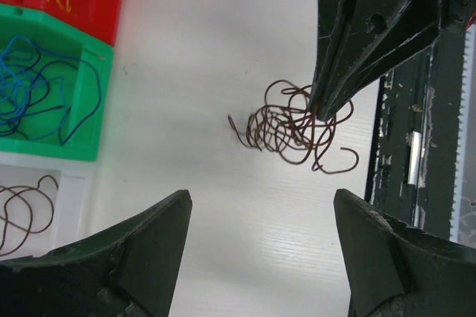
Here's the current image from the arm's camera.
The fingertips would draw level with the red bin at (90,14) after a forward move of 8 in.
The axial distance from the jaws to the green plastic bin at (8,21) is 7 in.
The lateral move that lines the hand up with the green plastic bin at (8,21) is 9 in left.
